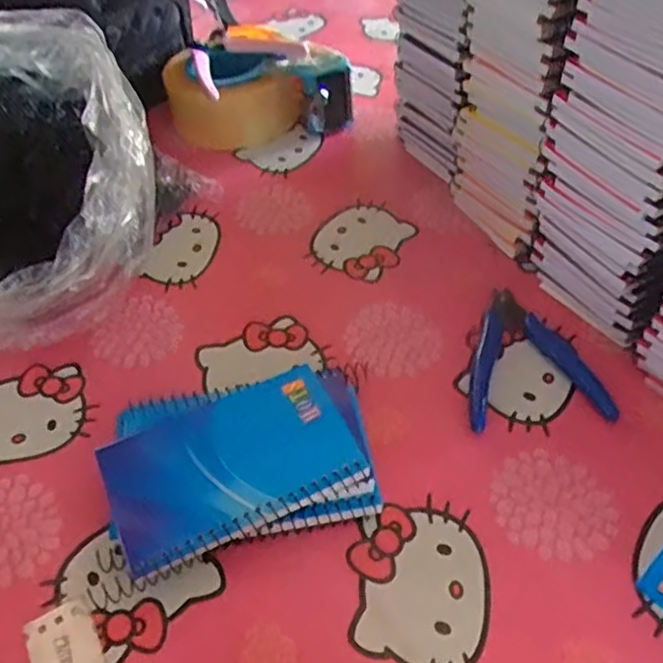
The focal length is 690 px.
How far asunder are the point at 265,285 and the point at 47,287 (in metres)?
0.150

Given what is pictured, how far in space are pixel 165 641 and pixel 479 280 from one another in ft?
1.007

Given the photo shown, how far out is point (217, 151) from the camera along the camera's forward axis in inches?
23.91

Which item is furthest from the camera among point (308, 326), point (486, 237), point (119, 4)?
point (119, 4)

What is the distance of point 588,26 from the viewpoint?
0.373 meters

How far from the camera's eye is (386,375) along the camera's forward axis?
17.33 inches

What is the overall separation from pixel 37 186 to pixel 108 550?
0.875ft

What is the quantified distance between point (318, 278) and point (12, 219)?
21.8 cm

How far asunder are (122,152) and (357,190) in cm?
22.2

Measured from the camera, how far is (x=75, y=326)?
45.5 centimetres

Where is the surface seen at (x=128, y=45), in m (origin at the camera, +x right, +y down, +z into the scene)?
(-0.182, -0.255, 0.620)

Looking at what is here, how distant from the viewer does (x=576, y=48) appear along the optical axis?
38.6 centimetres

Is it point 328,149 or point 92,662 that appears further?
point 328,149

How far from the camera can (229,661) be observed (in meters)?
0.329

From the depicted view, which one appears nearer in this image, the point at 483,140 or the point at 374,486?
the point at 374,486

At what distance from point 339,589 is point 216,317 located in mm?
206

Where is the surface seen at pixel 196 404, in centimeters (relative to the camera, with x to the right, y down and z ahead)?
(-7.9, 4.3, 40.7)

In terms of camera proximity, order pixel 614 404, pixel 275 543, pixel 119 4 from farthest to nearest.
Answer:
pixel 119 4
pixel 614 404
pixel 275 543

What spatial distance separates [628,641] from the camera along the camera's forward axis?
328 millimetres

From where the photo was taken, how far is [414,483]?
38.7 centimetres

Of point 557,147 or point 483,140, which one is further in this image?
point 483,140

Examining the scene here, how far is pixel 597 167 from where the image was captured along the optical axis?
407 mm

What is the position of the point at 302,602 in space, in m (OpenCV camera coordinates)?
(-0.014, 0.135, 0.346)
